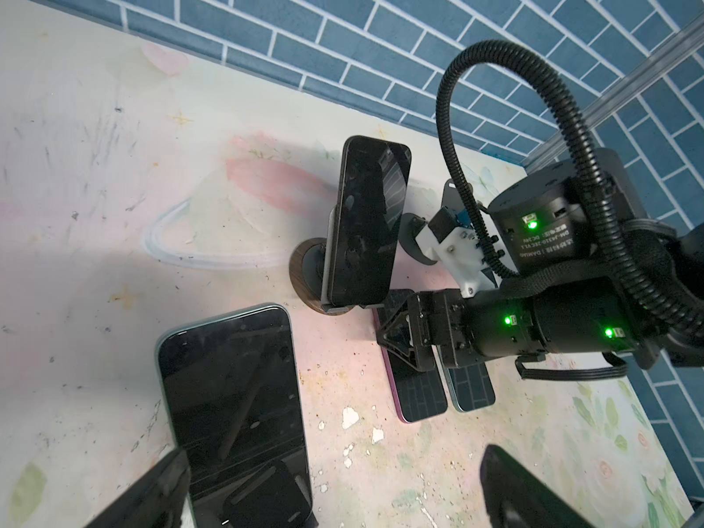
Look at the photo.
Prompt: how far away is the spot at pixel [504, 479] from the camera in this shot
A) 110 mm B) 77 mm
Response: B) 77 mm

Prompt: What's the as-the-crow-flies distance from the spot at pixel [38, 504] to the spot at pixel [400, 23]?
A) 150 mm B) 310 mm C) 73 mm D) 640 mm
Response: D) 640 mm

Prompt: I want to know how far the spot at pixel [11, 219] is from the camera.
A) 230 mm B) 49 mm C) 82 mm D) 137 mm
Response: A) 230 mm

Prompt: I need the depth offset of the spot at pixel [261, 125] relative to the spot at pixel [286, 319], please.
A) 118 mm B) 247 mm
Response: B) 247 mm

Prompt: Depth reading at the spot at pixel [38, 504]?
A) 166 mm B) 262 mm
Response: A) 166 mm

Prompt: Is the spot at pixel [400, 23] or the spot at pixel [38, 115] the nearer one?
A) the spot at pixel [400, 23] B) the spot at pixel [38, 115]
Response: B) the spot at pixel [38, 115]

Prompt: how far is the spot at pixel [261, 125] from the spot at pixel [504, 479] in real life
A) 777 mm B) 1361 mm C) 443 mm
Response: C) 443 mm

Prompt: Now find how far the spot at pixel [38, 115] is from the spot at pixel [11, 219].
A) 18 mm B) 62 mm C) 34 mm D) 114 mm
Response: D) 114 mm

